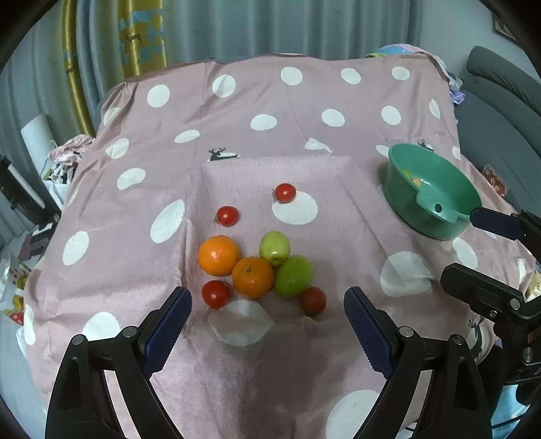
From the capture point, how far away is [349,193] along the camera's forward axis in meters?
0.306

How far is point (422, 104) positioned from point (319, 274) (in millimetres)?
666

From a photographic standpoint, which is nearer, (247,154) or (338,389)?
(338,389)

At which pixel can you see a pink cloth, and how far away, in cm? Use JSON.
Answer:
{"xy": [304, 111], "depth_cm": 50.9}

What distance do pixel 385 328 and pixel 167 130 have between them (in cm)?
61.2

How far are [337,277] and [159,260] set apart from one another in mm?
217

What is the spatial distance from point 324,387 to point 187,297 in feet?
0.477

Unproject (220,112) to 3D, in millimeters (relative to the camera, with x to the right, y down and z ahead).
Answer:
(-135, -328, 500)

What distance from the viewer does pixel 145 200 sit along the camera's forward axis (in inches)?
12.22

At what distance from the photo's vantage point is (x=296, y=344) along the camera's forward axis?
15.7 cm

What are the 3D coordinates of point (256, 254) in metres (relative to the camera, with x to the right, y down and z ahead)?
(-0.016, 0.030, 0.255)

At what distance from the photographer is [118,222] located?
11.03 inches

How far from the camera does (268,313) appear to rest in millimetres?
204

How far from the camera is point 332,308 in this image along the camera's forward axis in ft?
0.677

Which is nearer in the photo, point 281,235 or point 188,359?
point 188,359

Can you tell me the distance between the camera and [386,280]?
0.717 feet

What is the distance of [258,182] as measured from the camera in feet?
1.101

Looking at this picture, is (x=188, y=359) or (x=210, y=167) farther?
(x=210, y=167)
